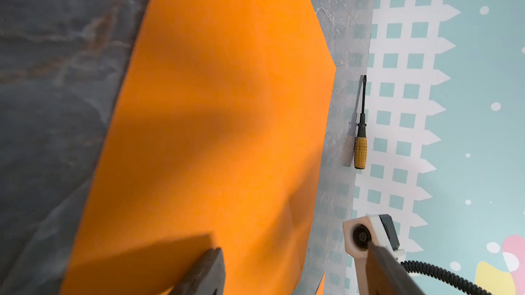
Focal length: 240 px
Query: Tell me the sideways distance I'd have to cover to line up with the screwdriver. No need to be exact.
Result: Right: 0.13 m.
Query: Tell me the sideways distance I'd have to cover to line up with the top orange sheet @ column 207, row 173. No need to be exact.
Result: Left: 0.03 m.
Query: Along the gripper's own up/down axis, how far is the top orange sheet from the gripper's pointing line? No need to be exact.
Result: Up: 0.03 m.
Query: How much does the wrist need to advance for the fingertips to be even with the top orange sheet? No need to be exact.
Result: About 0.01 m.
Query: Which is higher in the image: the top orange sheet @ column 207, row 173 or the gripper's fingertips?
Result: The top orange sheet @ column 207, row 173.
